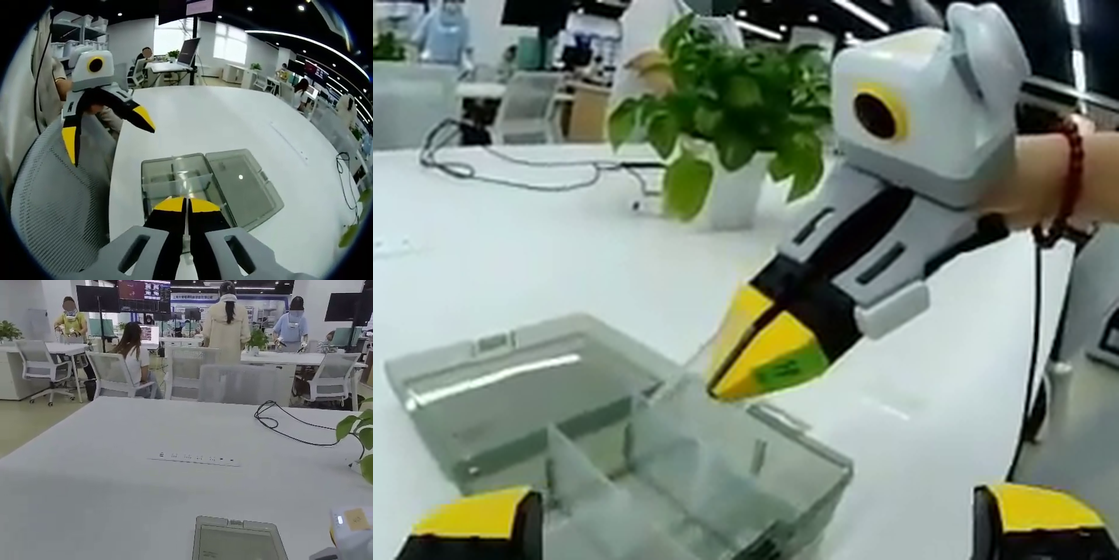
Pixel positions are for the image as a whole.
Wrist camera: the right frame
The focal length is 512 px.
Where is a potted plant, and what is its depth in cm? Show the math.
Pixel: (730, 117)
Endpoints: (629, 101), (821, 151)
Size in the image = √((821 - 629)² + (151 - 101)²) = 198 px
Actual size ≈ 28.8 cm
Distance from the camera = focal length · actual size / size in the image = 512 · 28.8 / 198 = 74.5 cm
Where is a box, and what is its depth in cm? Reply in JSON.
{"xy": [805, 469], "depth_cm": 25.7}
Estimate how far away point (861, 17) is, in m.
5.406
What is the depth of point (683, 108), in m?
0.692
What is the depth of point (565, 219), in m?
0.679
